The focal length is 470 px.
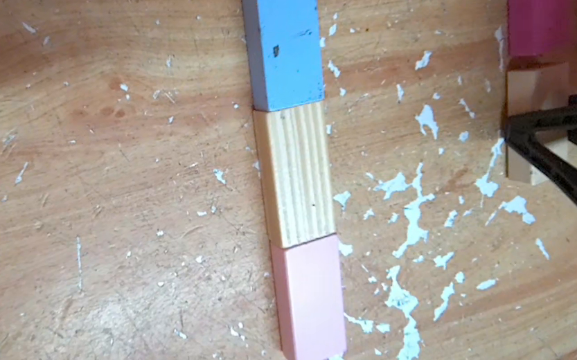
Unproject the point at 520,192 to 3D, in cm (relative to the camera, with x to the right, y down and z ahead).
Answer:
(13.2, 0.6, 31.5)

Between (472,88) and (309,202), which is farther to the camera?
(472,88)

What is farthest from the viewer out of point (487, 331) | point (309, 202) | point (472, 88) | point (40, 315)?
point (487, 331)

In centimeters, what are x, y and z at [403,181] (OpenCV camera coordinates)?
(5.7, 0.0, 26.7)

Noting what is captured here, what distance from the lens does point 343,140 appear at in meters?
0.242

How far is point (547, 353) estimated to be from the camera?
14.05 inches

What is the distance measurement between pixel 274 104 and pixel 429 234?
0.128 metres

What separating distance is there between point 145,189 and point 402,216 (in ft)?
0.468

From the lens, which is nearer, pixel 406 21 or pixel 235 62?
pixel 235 62

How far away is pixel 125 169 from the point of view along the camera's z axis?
0.615 ft

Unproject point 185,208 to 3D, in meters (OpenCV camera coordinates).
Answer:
(-0.047, 0.012, 0.205)

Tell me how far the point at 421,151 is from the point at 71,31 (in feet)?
0.613

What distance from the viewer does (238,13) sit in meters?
0.201

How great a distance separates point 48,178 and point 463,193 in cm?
22.4

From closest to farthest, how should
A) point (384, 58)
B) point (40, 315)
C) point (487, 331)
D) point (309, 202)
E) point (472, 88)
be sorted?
point (40, 315) → point (309, 202) → point (384, 58) → point (472, 88) → point (487, 331)

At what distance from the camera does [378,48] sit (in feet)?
0.795

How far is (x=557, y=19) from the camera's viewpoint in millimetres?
283

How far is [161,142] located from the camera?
19.3cm

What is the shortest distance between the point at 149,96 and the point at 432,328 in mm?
210

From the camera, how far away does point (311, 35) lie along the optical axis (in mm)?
205

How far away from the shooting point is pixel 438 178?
0.279 metres

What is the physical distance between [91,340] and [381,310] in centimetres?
15.7

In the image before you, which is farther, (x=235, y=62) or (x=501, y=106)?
(x=501, y=106)
